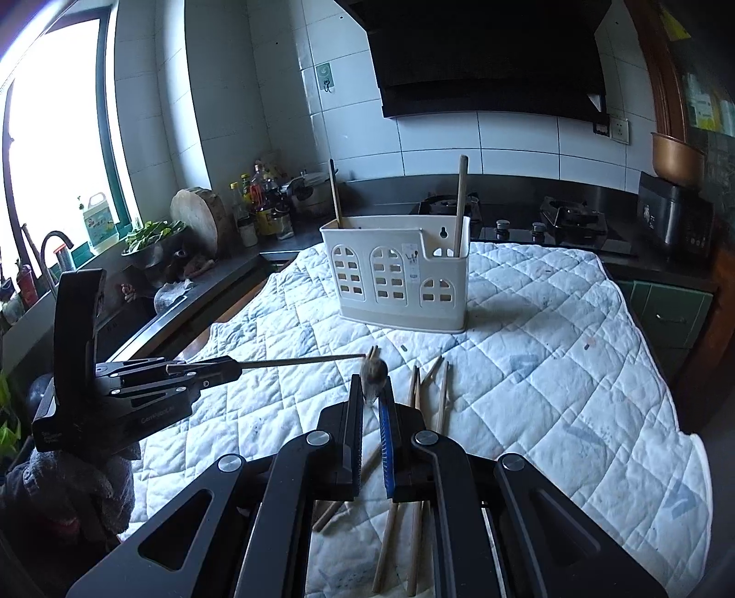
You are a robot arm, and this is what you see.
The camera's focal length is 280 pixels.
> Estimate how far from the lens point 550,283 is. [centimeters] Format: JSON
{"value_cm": 42.1}
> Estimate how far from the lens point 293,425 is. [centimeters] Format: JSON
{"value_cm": 27.8}
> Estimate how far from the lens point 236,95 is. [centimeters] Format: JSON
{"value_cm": 89.5}
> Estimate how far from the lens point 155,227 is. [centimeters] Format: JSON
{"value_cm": 74.6}
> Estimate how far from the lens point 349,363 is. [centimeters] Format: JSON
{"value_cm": 34.8}
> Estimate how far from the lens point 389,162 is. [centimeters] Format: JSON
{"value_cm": 106.3}
